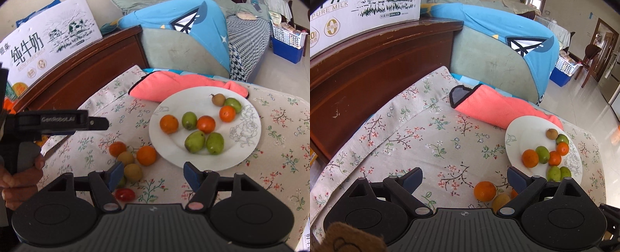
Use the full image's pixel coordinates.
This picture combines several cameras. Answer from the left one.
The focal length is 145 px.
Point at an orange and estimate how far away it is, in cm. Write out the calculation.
Pixel: (146, 155)
Edges: (141, 147), (152, 164)
Apparent size = √((152 − 141)² + (164 − 147)²) = 20 px
Actual size ≈ 3.2 cm
Distance from the camera = focal length × actual size / apparent size = 145 × 3.2 / 20 = 23.2 cm
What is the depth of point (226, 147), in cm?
20.1
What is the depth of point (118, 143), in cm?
24.8
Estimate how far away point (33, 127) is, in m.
0.103
